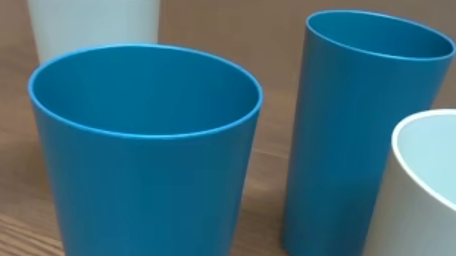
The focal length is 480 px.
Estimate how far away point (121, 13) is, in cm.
31.4
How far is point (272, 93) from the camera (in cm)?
60.8
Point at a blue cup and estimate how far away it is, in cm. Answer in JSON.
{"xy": [147, 108], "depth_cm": 23.6}
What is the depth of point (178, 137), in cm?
15.6
